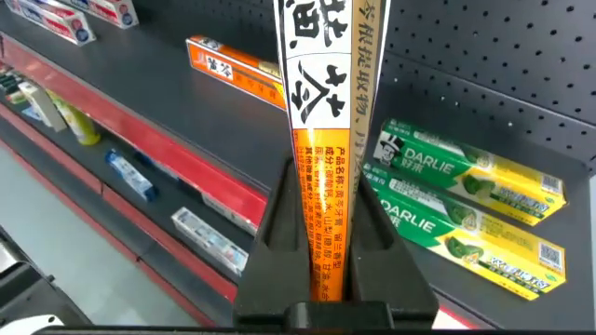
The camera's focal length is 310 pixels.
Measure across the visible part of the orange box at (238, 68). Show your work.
True size ≈ 5.2 cm
Edge pixels: (231, 85), (245, 54)
Size in pixels = √((245 - 231)² + (85 - 54)²) = 34 px
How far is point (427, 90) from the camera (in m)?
0.44
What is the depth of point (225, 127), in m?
0.40
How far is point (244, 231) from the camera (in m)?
0.73
